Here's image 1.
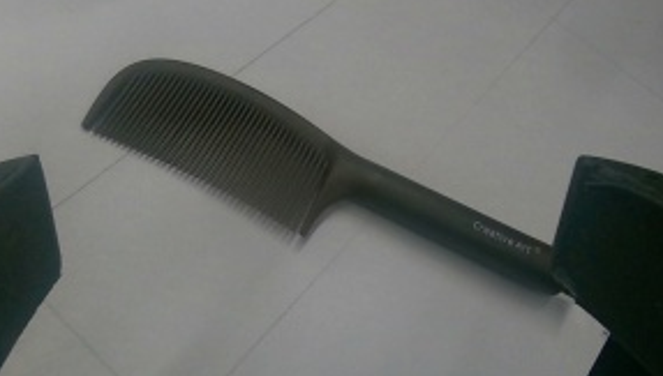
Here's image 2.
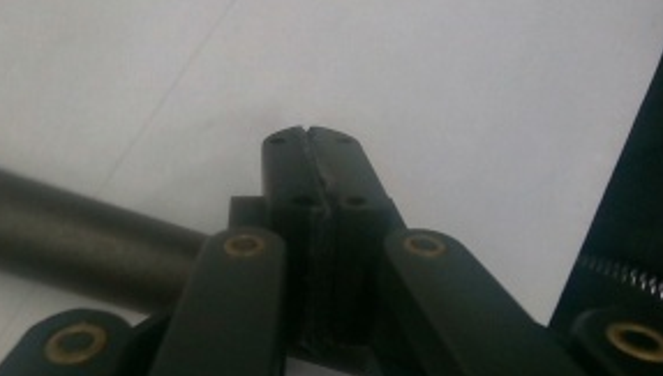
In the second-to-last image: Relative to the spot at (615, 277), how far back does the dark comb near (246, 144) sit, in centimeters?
roughly 13.3 cm
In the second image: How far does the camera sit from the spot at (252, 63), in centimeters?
roughly 12.2 cm
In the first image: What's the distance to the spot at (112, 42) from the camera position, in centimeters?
roughly 22.7 cm
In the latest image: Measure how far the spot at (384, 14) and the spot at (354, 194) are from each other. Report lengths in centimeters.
roughly 6.8 cm
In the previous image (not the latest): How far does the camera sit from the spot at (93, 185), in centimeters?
roughly 19.3 cm
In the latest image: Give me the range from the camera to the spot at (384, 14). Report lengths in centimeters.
roughly 13.5 cm
